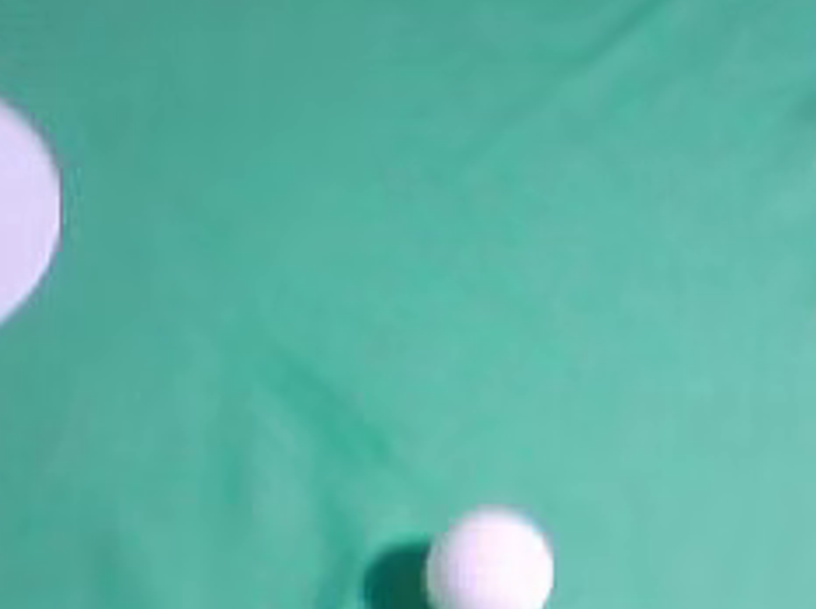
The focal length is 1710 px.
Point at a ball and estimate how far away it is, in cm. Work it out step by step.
Position in the image: (492, 558)
Opposite edges: (425, 572), (551, 572)
Span in pixels = 551 - 425 = 126 px
Real span: about 4.0 cm
Depth = focal length * real span / span in pixels = 1710 * 4.0 / 126 = 54.3 cm
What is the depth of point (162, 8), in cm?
72.7
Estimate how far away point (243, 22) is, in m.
0.719
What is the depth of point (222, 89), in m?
0.702
